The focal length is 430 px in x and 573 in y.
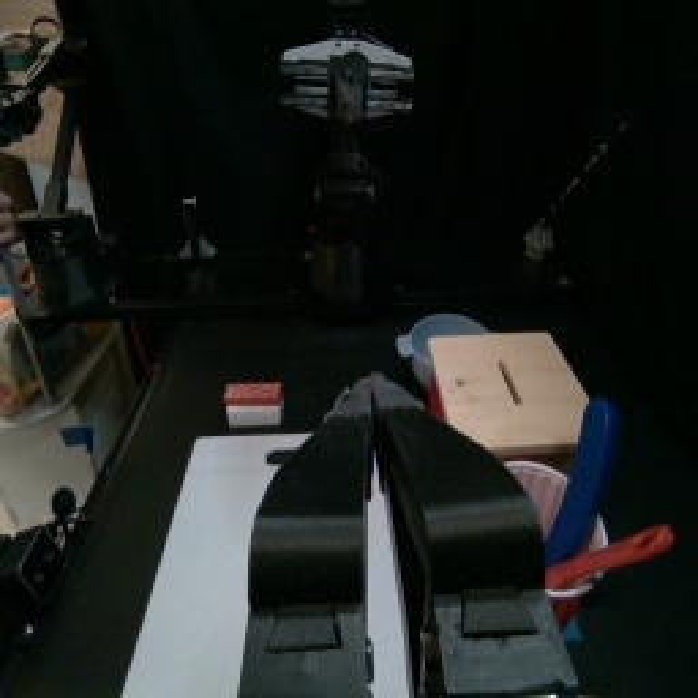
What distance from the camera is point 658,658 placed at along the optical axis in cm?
37.7

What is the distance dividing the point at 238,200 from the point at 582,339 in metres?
0.677

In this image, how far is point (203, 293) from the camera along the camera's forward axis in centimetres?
83.6

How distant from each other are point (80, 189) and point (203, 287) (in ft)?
0.998

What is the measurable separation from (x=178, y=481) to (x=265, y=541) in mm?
494

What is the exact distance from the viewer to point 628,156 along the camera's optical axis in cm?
64.5

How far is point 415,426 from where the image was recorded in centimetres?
10.4

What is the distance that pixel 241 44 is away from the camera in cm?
77.2

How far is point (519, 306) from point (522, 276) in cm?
7.6

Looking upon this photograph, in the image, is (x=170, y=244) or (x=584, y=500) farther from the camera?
(x=170, y=244)

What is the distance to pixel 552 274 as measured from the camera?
866 mm

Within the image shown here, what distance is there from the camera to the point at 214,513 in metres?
0.486

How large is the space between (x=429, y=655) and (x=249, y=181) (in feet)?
2.798

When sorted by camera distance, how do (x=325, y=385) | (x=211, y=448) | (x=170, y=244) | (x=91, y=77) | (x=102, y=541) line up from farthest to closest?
1. (x=170, y=244)
2. (x=91, y=77)
3. (x=325, y=385)
4. (x=211, y=448)
5. (x=102, y=541)

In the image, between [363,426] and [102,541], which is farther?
[102,541]

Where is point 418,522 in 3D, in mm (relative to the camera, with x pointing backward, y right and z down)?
(-83, 13, 25)

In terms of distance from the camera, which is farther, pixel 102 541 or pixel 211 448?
pixel 211 448

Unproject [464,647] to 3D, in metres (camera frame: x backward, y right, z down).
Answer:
(-0.066, 0.018, 0.035)

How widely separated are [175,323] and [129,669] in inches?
19.38

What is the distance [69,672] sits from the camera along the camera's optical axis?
366 mm

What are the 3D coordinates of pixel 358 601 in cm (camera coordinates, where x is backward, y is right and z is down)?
(-7.1, 0.1, 3.1)

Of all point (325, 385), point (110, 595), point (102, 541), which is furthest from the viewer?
point (325, 385)

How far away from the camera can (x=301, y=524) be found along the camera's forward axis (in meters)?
0.073
